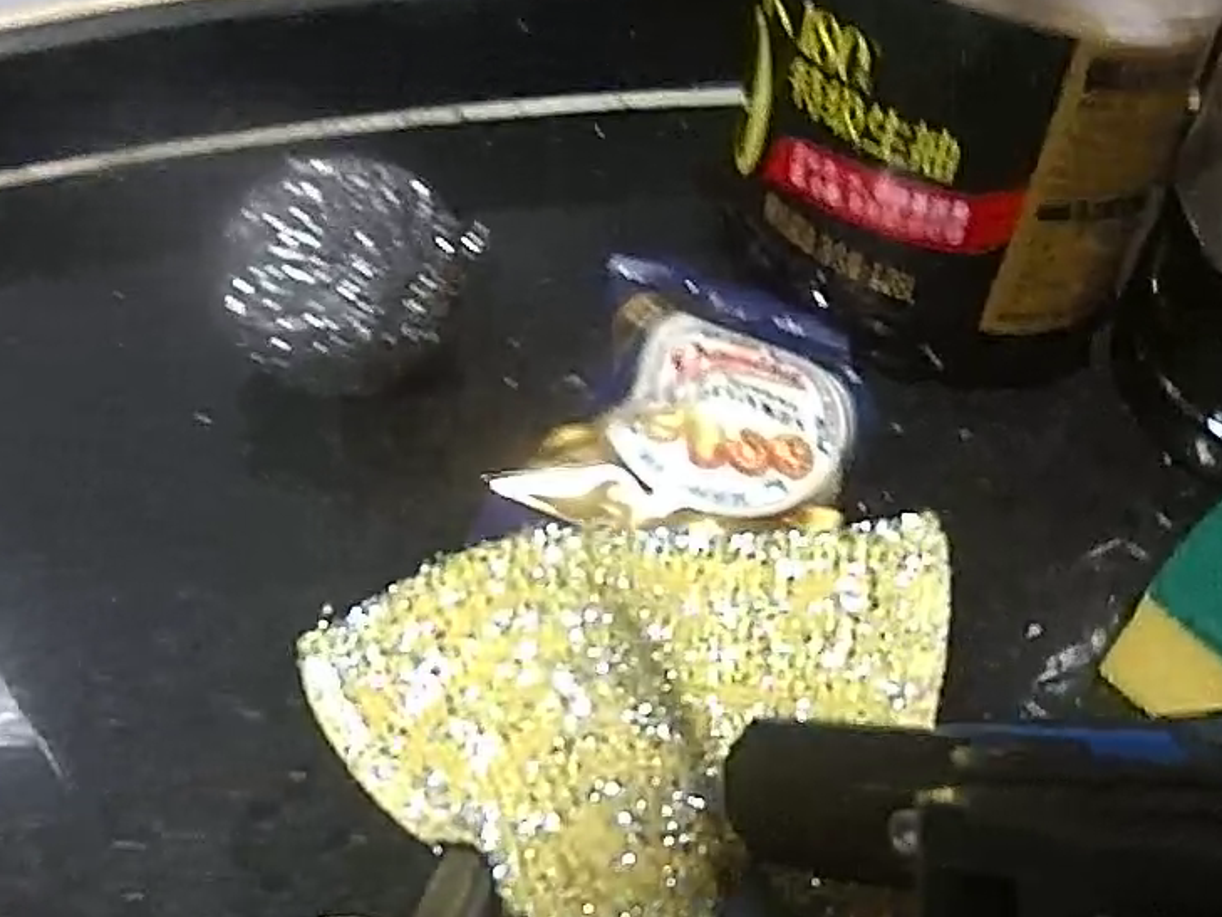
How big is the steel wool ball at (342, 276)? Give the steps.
Physical size ≈ 5.2 cm
Opposite edges: (303, 394), (381, 162)
Size in pixels = √((381 − 303)² + (394 − 162)²) = 245 px
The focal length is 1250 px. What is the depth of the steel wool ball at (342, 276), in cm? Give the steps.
Depth = focal length × physical size ÷ size in pixels = 1250 × 5.2 ÷ 245 = 26.5 cm
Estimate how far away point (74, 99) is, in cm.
30.3
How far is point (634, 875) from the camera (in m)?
0.144
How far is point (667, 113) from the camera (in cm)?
35.0
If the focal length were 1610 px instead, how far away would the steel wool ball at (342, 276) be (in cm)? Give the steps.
Depth = focal length × physical size ÷ size in pixels = 1610 × 5.2 ÷ 245 = 34.2 cm
